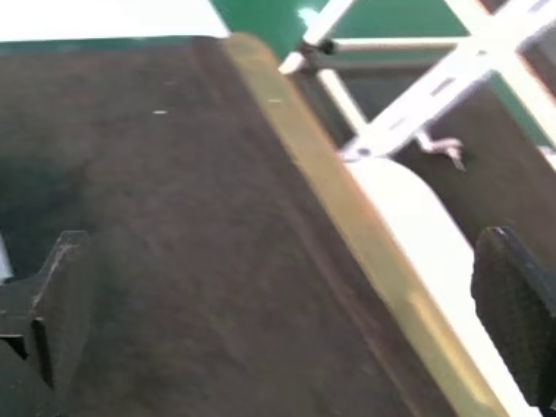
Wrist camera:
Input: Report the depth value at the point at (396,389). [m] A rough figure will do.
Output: Close to 0.37 meters.
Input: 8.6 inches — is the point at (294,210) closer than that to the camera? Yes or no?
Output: No
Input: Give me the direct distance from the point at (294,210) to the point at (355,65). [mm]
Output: Close to 980 millimeters.
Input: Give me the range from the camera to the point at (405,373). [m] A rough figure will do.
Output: 0.38 meters or so.
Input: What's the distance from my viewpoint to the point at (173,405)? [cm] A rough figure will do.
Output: The depth is 29 centimeters.
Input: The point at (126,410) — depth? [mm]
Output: Close to 276 millimeters.
